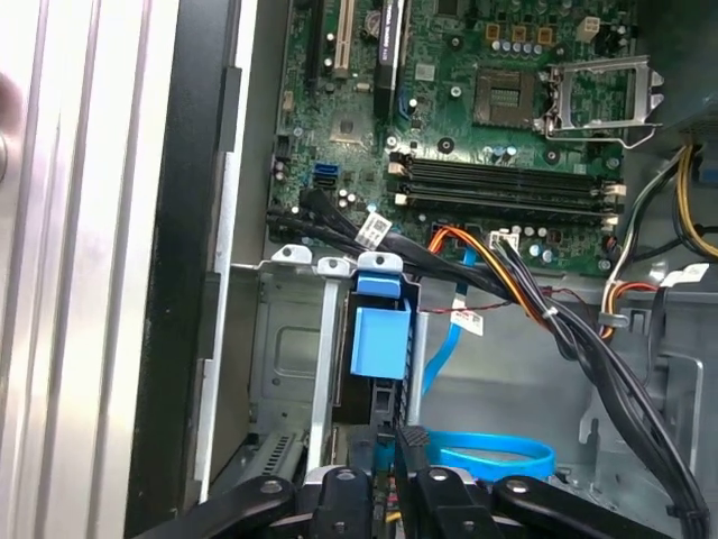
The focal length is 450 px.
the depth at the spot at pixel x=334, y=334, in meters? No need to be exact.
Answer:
0.18 meters or so.
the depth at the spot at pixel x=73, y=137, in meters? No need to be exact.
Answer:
0.34 meters or so.
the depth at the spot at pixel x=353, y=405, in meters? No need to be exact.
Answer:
0.18 meters or so.
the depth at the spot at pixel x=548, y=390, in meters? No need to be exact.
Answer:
0.33 meters or so.
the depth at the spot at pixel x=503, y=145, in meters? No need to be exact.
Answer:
0.31 meters or so.
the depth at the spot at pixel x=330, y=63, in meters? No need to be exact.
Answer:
0.31 meters or so.
